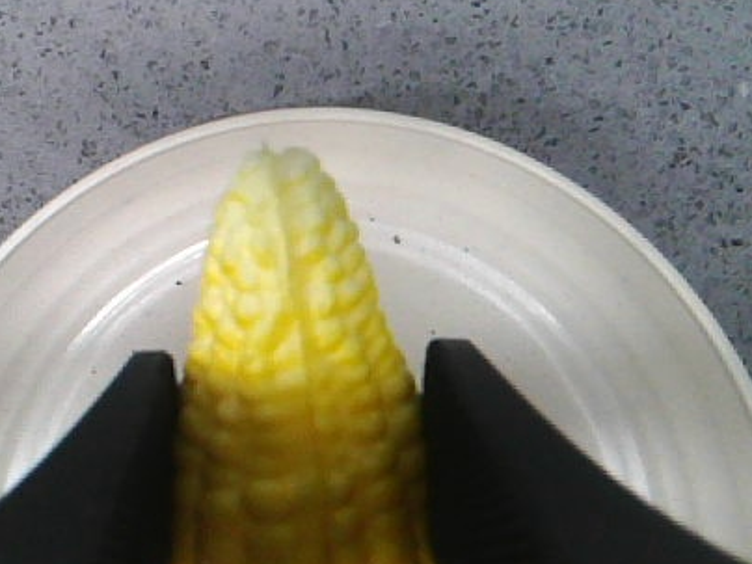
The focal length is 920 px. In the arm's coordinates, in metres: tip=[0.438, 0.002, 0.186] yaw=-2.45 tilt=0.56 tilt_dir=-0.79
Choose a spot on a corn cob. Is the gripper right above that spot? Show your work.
Corn cob: pixel (302, 559)
Where the gripper would land: (301, 408)
Error right in the image ≈ 0.001 m
Error up in the image ≈ -0.015 m
Image right, in the arm's axes = (cos(yaw), sin(yaw)) = (cos(-2.45), sin(-2.45)) = (-0.770, -0.638)
Image up, in the arm's axes = (-sin(yaw), cos(yaw)) = (0.638, -0.770)
Move = error right × image right + error up × image up = 0.001 × (-0.770, -0.638) + (-0.015) × (0.638, -0.770) = (-0.010, 0.011) m
New position = tip + move = (0.438, 0.002) + (-0.010, 0.011) = (0.428, 0.013) m
Length of the move = √((-0.010)² + 0.011²) = 0.015 m
Lined up (within 0.02 m)? 0.015 < 0.02, so yes
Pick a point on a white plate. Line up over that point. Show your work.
White plate: pixel (492, 252)
Where the gripper would land: (301, 408)
Error right in the image ≈ 0.042 m
Error up in the image ≈ 0.030 m
Image right, in the arm's axes = (cos(yaw), sin(yaw)) = (cos(-2.45), sin(-2.45)) = (-0.770, -0.638)
Image up, in the arm's axes = (-sin(yaw), cos(yaw)) = (0.638, -0.770)
Move = error right × image right + error up × image up = 0.042 × (-0.770, -0.638) + 0.030 × (0.638, -0.770) = (-0.013, -0.050) m
New position = tip + move = (0.438, 0.002) + (-0.013, -0.050) = (0.425, -0.048) m
Length of the move = √((-0.013)² + (-0.050)²) = 0.052 m
Lined up to begin with (within 0.02 m)? 0.052 ≥ 0.02, so no
